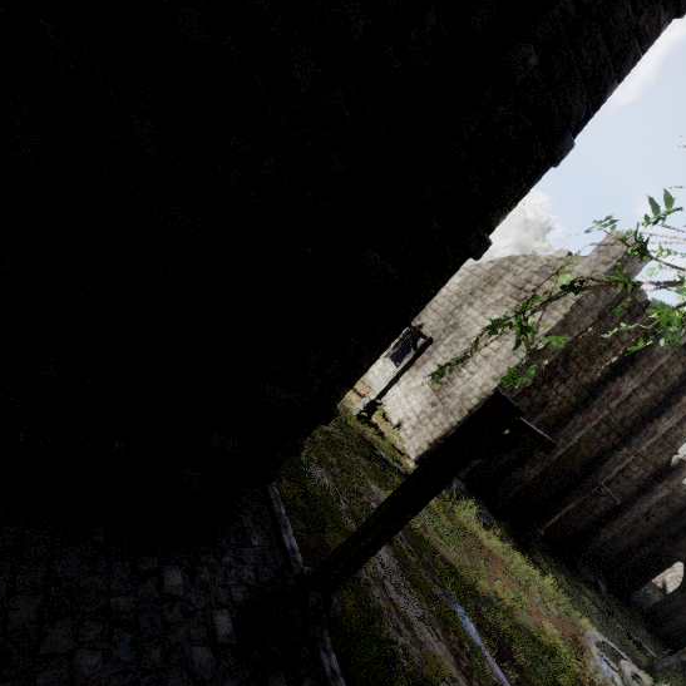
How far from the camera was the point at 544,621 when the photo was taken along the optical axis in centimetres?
1298

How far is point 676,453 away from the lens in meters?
23.2

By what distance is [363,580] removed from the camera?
8.97 meters

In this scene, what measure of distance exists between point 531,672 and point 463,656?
2934mm

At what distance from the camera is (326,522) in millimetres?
9962

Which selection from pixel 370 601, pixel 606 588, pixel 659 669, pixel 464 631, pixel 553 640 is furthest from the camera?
pixel 606 588

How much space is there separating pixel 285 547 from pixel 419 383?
14.7 m

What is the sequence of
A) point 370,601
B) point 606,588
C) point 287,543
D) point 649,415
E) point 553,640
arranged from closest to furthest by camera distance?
point 287,543, point 370,601, point 553,640, point 649,415, point 606,588

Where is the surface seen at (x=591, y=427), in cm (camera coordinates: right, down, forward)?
(1179, 403, 1892)

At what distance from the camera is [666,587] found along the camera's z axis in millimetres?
41447

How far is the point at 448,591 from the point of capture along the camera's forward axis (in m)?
10.9

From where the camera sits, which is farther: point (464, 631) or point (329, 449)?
point (329, 449)

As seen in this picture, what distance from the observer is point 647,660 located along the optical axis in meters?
17.4

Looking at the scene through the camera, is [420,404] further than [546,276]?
Yes

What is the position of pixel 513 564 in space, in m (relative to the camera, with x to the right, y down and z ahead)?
(6.52, 8.48, 15.01)

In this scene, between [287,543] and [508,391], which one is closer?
[287,543]

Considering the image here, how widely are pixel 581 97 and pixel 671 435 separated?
23.7m

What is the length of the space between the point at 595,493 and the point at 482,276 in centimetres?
1152

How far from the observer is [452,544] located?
1325cm

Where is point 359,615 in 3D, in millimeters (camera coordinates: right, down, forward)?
(354, 5723, 8219)

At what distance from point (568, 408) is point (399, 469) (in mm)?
9024

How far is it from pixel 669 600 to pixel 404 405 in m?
22.1

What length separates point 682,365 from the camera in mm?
18869
